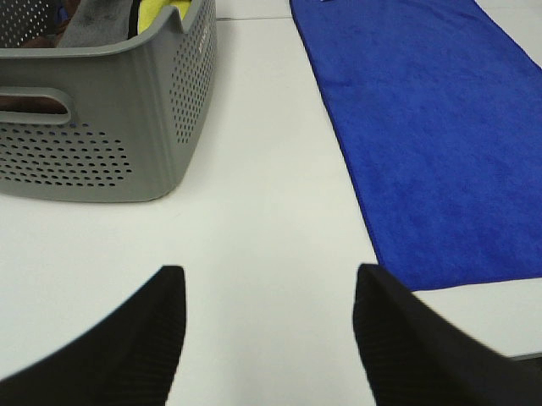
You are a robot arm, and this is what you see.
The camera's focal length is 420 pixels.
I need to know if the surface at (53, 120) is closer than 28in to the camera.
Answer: yes
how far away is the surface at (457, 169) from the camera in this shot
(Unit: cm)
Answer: 48.3
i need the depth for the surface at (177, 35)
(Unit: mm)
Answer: 358
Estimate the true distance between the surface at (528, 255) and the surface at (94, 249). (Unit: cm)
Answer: 42.4
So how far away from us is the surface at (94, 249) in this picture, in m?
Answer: 0.405
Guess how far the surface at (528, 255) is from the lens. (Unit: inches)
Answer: 16.4
